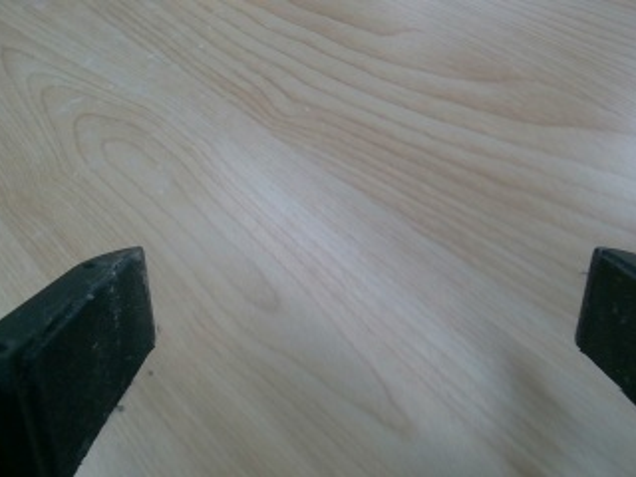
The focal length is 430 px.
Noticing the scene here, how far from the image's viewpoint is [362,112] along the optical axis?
16.6 centimetres

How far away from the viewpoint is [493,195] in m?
0.139

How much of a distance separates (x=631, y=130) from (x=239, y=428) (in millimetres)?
159

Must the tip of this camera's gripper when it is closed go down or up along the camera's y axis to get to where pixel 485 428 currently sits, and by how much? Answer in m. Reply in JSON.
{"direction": "down", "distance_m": 0.040}

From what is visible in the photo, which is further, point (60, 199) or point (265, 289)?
point (60, 199)

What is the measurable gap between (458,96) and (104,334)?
0.478 ft

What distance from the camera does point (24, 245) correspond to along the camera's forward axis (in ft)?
0.495

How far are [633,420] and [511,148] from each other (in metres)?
0.089

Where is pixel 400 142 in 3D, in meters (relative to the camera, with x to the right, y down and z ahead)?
(0.030, -0.035, 0.156)

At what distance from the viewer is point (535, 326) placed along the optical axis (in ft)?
0.380

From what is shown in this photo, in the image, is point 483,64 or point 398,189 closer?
point 398,189

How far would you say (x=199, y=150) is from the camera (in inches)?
6.50

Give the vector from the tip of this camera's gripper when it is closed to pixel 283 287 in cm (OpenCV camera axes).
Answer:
(-2.2, 0.8, 1.9)

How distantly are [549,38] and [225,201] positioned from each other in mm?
149

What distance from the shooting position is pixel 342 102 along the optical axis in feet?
0.556

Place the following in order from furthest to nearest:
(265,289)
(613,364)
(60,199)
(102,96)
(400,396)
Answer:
(102,96), (60,199), (265,289), (400,396), (613,364)

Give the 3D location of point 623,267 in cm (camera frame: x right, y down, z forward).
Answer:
(5.7, 0.5, 7.8)

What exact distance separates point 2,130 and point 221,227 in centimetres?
11.6

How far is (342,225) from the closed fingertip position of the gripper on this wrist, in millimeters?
30

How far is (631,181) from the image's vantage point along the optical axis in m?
0.136

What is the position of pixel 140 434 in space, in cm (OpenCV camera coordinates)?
(-4.7, 5.1, 11.4)

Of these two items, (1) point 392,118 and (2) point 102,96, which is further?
(2) point 102,96

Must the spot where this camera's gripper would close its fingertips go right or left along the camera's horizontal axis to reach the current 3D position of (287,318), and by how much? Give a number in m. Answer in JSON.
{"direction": "left", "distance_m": 0.021}

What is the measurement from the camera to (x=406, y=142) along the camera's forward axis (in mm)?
155

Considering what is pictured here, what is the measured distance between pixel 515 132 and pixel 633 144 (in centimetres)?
3.8

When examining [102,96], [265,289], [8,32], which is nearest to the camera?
[265,289]

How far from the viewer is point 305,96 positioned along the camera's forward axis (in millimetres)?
174
